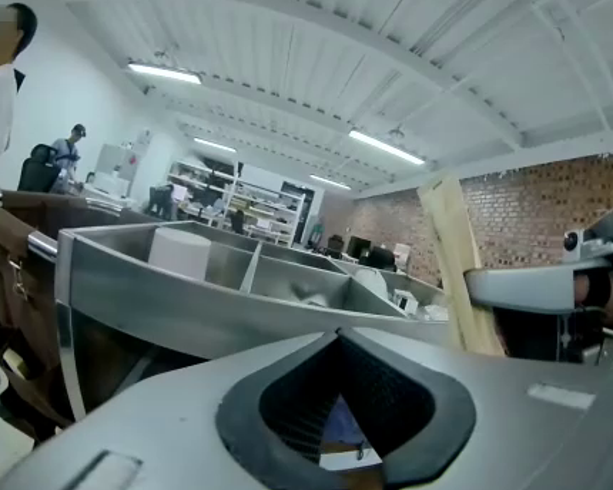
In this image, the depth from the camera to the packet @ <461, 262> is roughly 0.4 feet.
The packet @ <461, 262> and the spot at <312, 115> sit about 10.6 feet from each other.
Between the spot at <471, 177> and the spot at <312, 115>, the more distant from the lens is the spot at <312, 115>.
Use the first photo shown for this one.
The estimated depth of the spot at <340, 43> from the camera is 4.7 feet.
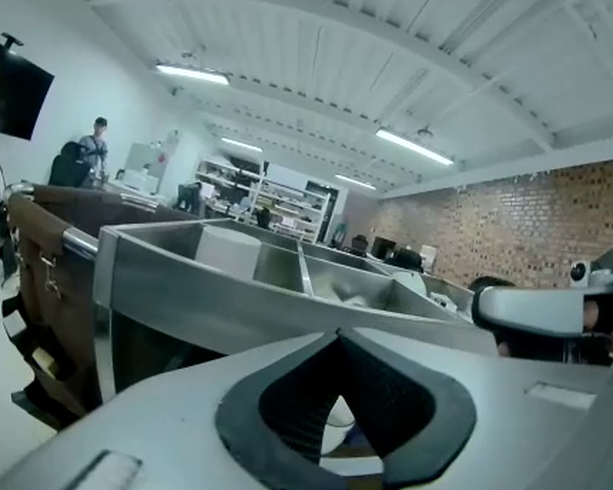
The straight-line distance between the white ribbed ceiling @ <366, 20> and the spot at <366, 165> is 8.9 feet.
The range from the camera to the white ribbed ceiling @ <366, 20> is 3.6 feet.
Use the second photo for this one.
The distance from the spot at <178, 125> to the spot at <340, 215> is 12.3 feet.
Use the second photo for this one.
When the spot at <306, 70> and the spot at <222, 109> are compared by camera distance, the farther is the spot at <222, 109>.
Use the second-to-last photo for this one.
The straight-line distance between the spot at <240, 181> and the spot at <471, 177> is 12.6 feet.
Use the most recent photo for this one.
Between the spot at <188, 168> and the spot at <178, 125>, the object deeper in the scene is the spot at <188, 168>.
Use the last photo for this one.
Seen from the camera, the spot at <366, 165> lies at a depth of 12.2 feet.
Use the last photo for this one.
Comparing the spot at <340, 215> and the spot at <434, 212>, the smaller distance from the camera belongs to the spot at <434, 212>.
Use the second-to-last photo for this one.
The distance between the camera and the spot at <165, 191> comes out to 11.8 feet.
